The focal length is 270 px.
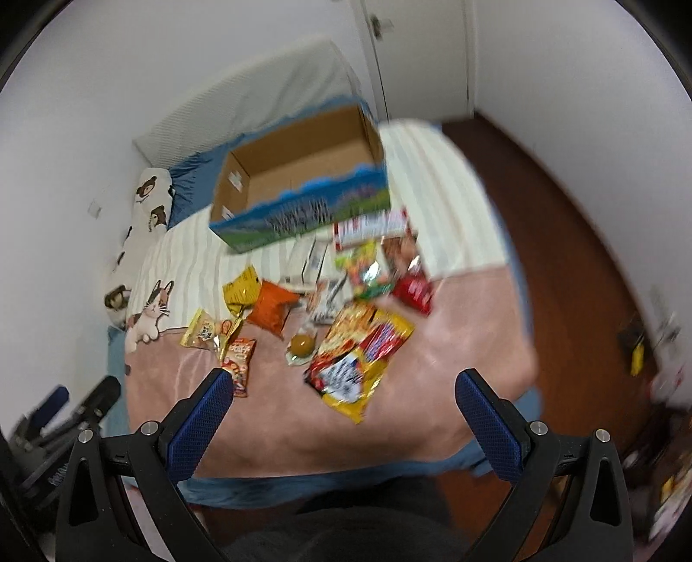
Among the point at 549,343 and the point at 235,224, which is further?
the point at 549,343

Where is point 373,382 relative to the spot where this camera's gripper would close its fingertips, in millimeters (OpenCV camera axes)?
(37, 102, 256)

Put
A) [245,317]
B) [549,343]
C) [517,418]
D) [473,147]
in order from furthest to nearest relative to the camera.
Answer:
[473,147], [549,343], [245,317], [517,418]

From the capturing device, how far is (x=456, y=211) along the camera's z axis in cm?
45.1

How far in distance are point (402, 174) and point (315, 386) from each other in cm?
45.7

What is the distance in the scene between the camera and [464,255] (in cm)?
42.2

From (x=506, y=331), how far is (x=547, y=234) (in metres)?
1.26

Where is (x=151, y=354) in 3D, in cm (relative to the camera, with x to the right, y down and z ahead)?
(-47.8, 15.4, 50.6)

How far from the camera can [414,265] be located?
43.3cm

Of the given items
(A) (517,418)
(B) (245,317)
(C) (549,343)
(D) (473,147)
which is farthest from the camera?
(D) (473,147)

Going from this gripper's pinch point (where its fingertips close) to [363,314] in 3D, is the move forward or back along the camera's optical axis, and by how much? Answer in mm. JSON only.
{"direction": "forward", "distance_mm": 294}

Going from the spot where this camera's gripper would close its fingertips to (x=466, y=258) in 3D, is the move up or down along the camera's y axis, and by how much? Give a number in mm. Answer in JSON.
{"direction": "up", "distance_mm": 92}

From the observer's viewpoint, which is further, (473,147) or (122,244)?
(473,147)

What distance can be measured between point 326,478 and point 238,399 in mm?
317

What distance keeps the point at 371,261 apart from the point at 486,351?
244 millimetres

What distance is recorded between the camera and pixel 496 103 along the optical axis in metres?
1.43

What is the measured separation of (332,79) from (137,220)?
1506 millimetres

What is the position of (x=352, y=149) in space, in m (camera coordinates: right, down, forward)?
(0.011, -0.345, 0.585)

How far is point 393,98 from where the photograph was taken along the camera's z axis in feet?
5.24

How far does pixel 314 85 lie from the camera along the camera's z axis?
133.4cm

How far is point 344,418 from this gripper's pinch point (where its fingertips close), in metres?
0.30

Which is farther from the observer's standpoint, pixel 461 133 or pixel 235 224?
pixel 461 133

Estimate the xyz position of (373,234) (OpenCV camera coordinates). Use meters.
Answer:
(0.046, -0.102, 0.473)

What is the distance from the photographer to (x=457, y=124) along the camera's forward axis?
66.65 inches

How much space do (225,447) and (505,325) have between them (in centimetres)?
54.9

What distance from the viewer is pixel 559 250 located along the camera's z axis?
1.13 metres

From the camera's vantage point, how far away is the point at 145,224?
1.19 metres
